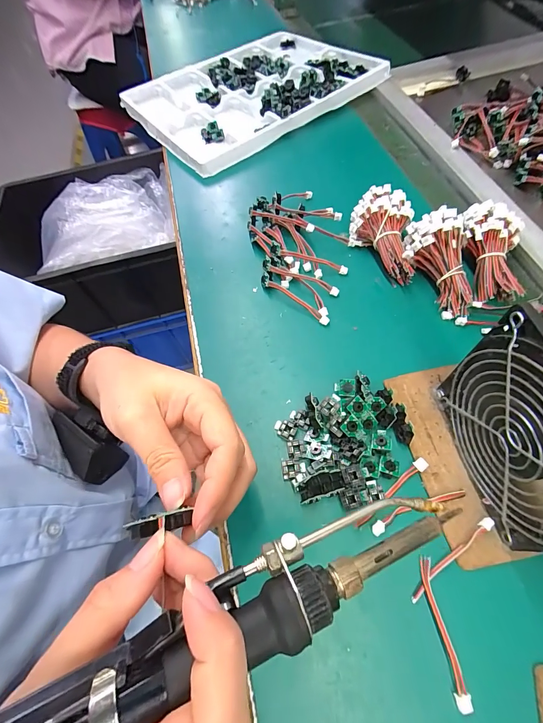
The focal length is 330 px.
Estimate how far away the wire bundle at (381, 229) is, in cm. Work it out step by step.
Edges: (390, 184), (390, 277)
Real size ≈ 9.9 cm
Size in pixels = 277 - 184 = 93 px
Distance = focal length × real size / size in pixels = 330 × 9.9 / 93 = 35.1 cm
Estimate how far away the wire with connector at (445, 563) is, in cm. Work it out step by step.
Edges: (411, 597), (492, 519)
Real size ≈ 7.5 cm
Size in pixels = √((492 - 411)² + (597 - 519)²) = 112 px
Distance = focal length × real size / size in pixels = 330 × 7.5 / 112 = 22.1 cm
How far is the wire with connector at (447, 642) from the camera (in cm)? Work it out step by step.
Edges: (420, 556), (468, 715)
Real size ≈ 10.3 cm
Size in pixels = √((468 - 420)² + (715 - 556)²) = 166 px
Distance = focal length × real size / size in pixels = 330 × 10.3 / 166 = 20.5 cm
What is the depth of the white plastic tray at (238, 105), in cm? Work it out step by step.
Edges: (165, 149), (382, 59)
Real size ≈ 39.5 cm
Size in pixels = √((382 - 165)² + (149 - 59)²) = 235 px
Distance = focal length × real size / size in pixels = 330 × 39.5 / 235 = 55.5 cm
